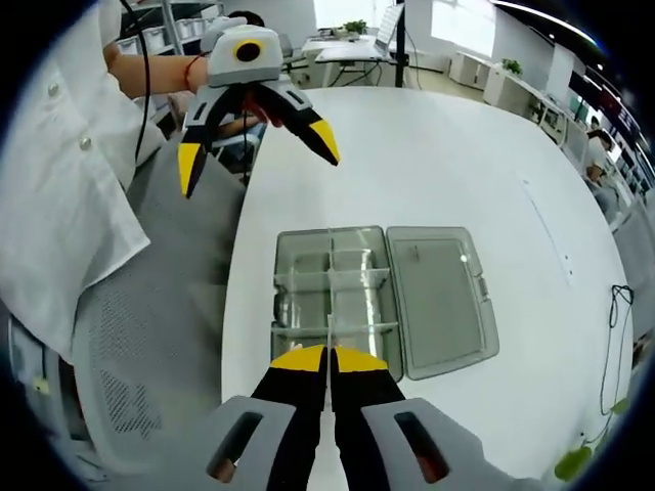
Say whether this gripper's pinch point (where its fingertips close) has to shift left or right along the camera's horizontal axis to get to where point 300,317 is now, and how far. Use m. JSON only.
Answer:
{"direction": "left", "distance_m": 0.035}

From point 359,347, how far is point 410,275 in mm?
93

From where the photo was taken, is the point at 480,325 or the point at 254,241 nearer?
the point at 480,325

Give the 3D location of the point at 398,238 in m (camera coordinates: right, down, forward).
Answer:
(0.080, -0.013, 0.236)

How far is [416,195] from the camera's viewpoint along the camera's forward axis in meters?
0.307

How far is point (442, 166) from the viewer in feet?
1.122

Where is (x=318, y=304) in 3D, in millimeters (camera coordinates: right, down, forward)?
(-10, 60, 237)

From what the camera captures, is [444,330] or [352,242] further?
[352,242]

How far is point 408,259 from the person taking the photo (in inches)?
8.93

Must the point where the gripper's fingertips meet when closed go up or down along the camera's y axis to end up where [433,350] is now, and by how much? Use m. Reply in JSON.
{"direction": "down", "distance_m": 0.036}

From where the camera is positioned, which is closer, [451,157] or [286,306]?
[286,306]

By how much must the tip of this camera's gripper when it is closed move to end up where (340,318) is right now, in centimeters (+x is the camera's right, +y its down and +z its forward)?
(0.9, 1.2, 10.2)

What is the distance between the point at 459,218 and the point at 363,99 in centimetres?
45.4

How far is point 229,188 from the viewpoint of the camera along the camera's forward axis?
1.042ft

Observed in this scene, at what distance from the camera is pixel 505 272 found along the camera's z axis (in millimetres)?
232

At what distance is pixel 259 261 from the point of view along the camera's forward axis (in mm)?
271

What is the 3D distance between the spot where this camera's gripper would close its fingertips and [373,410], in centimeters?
7.3

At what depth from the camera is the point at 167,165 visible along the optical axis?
0.711 feet

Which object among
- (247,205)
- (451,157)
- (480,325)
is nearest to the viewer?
(480,325)

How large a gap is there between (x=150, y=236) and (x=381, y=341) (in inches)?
11.46

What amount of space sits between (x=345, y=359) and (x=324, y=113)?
544mm

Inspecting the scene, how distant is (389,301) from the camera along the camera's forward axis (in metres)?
0.208

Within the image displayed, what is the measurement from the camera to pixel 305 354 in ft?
0.320

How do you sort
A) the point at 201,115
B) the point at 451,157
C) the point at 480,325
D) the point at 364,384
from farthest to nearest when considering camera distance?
the point at 451,157
the point at 480,325
the point at 201,115
the point at 364,384

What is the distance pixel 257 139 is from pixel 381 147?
24.03 inches

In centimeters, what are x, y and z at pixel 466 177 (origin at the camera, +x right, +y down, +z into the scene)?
(25.6, -13.6, 32.5)
